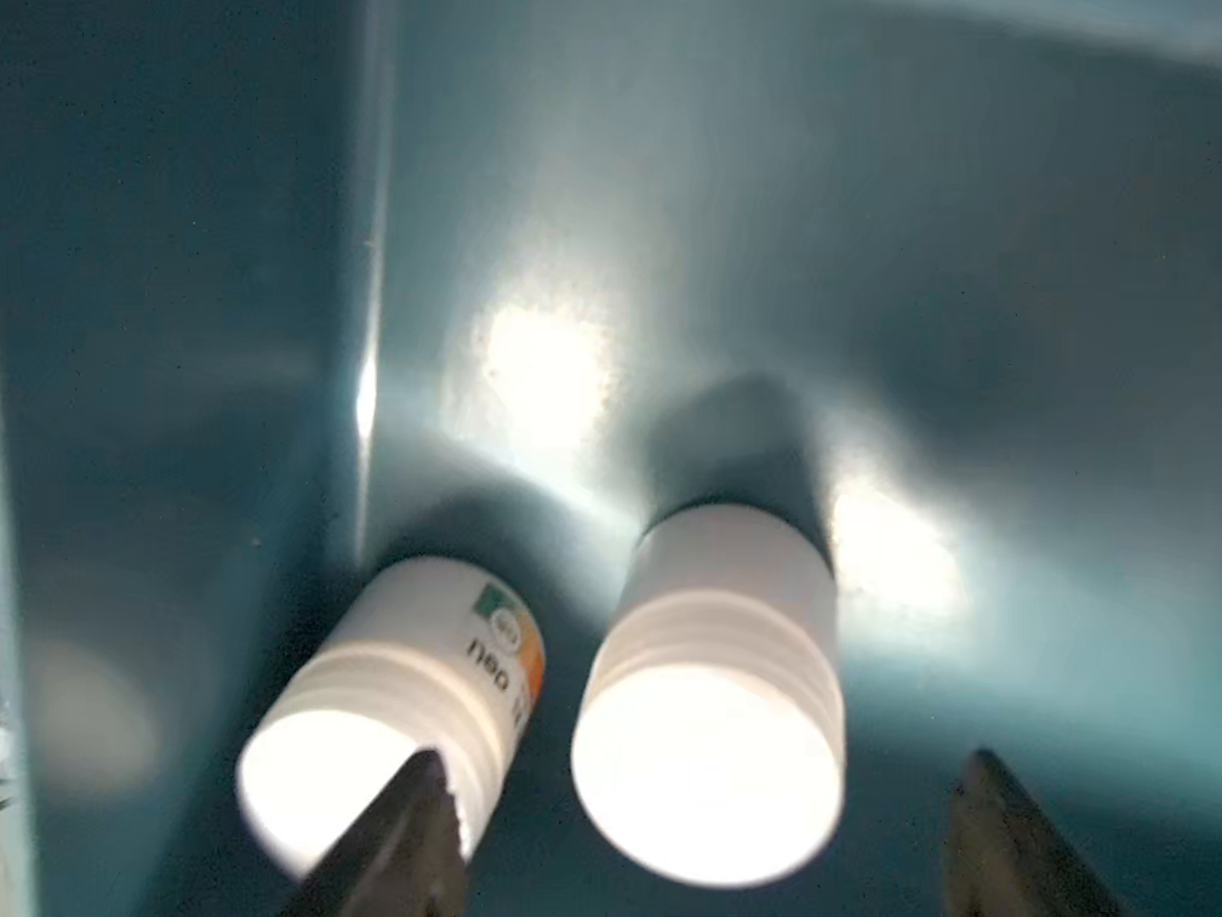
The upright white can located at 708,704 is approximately 3.4 cm in width.
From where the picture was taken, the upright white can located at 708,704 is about 10.2 cm away.
